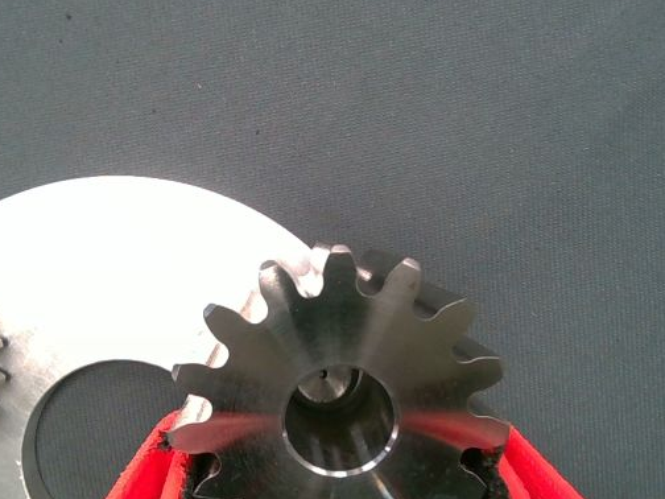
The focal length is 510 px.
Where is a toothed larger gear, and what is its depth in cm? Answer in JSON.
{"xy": [337, 423], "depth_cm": 8.2}
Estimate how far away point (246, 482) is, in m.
0.073
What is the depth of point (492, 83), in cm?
12.8
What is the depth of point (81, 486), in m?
0.129
